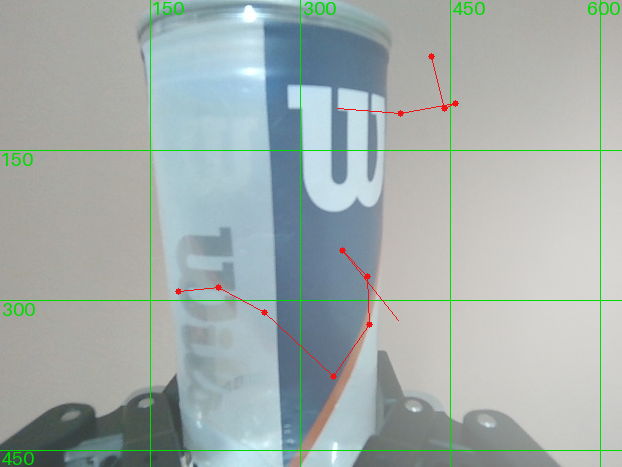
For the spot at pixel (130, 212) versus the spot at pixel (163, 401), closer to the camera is the spot at pixel (163, 401).
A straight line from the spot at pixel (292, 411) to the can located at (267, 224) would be 53 mm long.
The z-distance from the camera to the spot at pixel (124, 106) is 227 mm.
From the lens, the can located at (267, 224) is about 94 mm away.
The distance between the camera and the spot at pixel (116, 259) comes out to 235 mm.
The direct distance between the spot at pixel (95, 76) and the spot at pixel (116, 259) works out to 111 mm.
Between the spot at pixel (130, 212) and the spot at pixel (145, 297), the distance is 54 mm.
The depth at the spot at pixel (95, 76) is 224 mm.
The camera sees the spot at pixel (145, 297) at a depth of 238 mm.
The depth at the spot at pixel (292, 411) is 104 mm.
